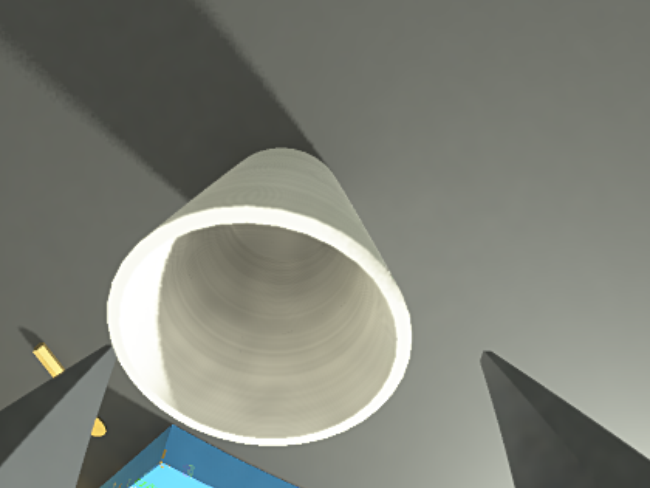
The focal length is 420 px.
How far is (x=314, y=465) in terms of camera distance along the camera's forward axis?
23.1cm

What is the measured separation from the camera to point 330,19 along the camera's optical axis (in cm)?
12.6

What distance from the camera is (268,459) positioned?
0.228 m

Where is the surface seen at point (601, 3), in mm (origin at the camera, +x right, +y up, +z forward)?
(106, 91, 119)

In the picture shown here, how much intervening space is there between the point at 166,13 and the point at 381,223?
0.109 m

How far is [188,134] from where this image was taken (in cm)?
14.2

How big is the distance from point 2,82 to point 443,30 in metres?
0.169

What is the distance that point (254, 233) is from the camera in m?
0.156

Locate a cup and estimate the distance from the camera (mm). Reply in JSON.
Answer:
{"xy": [262, 309], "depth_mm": 137}

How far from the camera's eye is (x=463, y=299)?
0.176m

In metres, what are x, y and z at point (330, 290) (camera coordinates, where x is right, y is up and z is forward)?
(0.002, -0.015, 0.135)

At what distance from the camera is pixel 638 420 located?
23.0 centimetres

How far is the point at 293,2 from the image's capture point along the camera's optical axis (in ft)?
0.403
